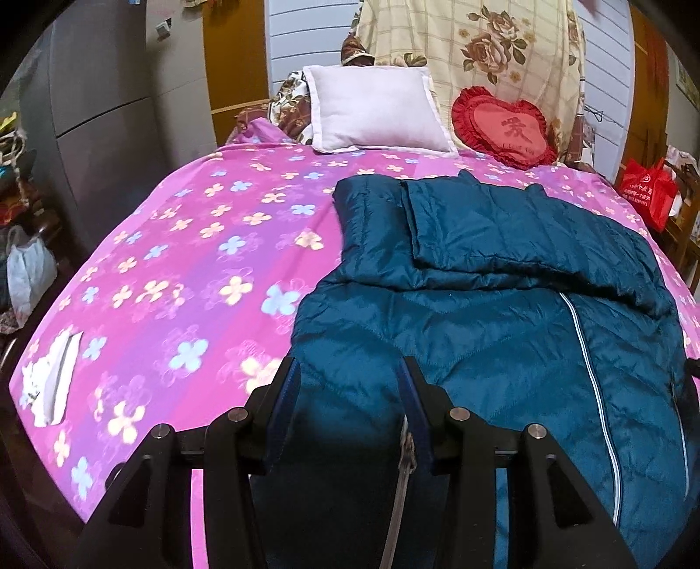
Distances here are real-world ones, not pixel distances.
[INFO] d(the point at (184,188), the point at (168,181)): 6.8cm
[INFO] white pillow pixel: (376,109)
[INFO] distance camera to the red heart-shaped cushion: 72.3cm
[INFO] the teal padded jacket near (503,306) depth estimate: 21.8cm
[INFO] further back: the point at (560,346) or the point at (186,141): the point at (186,141)
